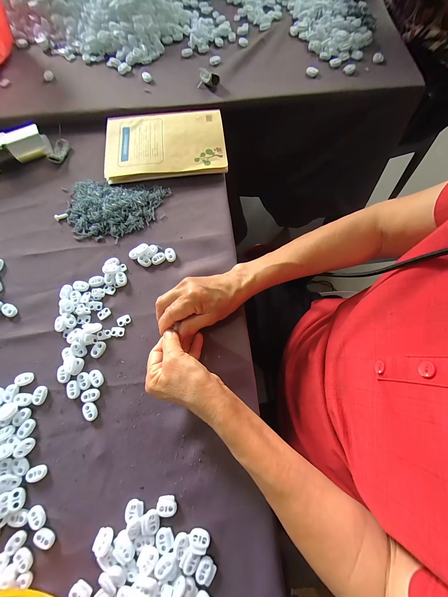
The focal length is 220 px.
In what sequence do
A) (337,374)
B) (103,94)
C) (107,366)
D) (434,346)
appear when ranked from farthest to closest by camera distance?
1. (103,94)
2. (107,366)
3. (337,374)
4. (434,346)

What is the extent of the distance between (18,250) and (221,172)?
0.354 meters

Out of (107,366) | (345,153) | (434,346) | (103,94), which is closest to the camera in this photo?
(434,346)

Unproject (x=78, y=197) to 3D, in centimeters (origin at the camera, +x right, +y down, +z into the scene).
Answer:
(-24.4, -17.0, 37.6)

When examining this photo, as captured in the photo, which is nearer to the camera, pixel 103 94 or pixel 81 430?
pixel 81 430

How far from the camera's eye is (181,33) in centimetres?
48.6

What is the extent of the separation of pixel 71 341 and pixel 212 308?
20.3cm

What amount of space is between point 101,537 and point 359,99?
0.791m

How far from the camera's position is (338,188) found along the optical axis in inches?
26.91

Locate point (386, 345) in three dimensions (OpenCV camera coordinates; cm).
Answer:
(16.1, 4.7, 22.3)

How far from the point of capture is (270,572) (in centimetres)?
23.8

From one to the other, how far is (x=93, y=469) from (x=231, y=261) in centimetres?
32.0

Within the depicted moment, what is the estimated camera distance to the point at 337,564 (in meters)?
0.182

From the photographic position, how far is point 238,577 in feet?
0.779

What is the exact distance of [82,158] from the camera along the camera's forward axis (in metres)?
0.410

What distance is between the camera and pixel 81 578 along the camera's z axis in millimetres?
240

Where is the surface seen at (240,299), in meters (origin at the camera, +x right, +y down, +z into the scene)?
(0.021, 0.001, 0.288)

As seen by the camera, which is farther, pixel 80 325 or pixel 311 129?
pixel 311 129

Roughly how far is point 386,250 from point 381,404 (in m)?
0.207

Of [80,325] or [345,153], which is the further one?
[345,153]

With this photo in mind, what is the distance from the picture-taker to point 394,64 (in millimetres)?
453

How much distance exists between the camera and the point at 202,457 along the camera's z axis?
27.0 cm

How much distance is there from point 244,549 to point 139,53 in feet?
2.696
